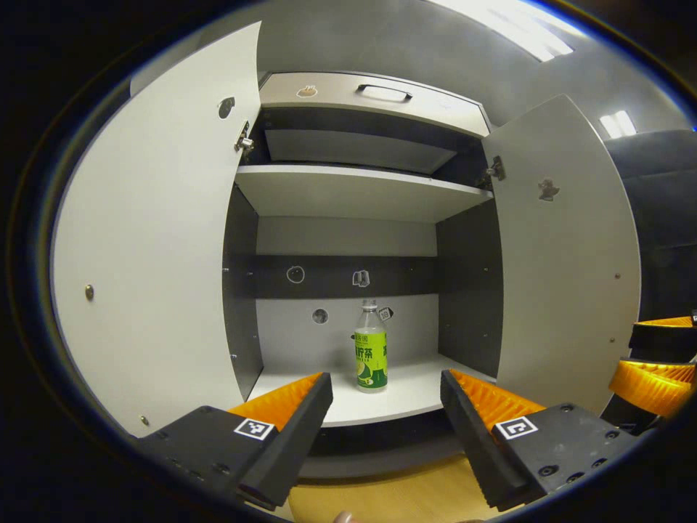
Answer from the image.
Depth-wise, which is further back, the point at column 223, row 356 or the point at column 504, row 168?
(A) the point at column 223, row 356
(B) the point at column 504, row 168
(B) the point at column 504, row 168

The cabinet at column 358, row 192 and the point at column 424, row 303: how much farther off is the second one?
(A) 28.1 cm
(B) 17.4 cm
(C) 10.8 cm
(B) 17.4 cm

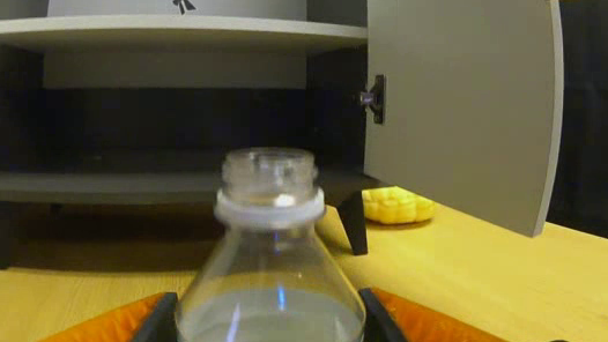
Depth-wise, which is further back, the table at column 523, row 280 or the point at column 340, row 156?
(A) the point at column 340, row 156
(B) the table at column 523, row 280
(A) the point at column 340, row 156

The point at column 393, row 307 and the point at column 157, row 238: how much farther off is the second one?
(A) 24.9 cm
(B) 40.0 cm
(B) 40.0 cm

